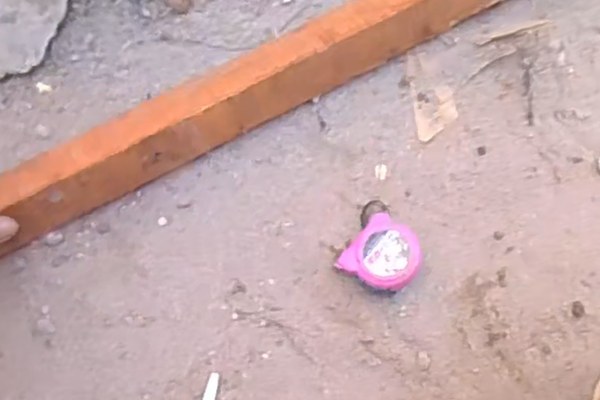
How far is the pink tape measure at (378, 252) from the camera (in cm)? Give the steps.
Edge pixels: (383, 204), (345, 274)
Actual span ≈ 7.5 cm
Span in pixels = √((383 − 345)² + (274 − 204)²) = 80 px
Focal length ≈ 640 px
Depth = focal length × actual span ÷ span in pixels = 640 × 7.5 ÷ 80 = 60.0 cm
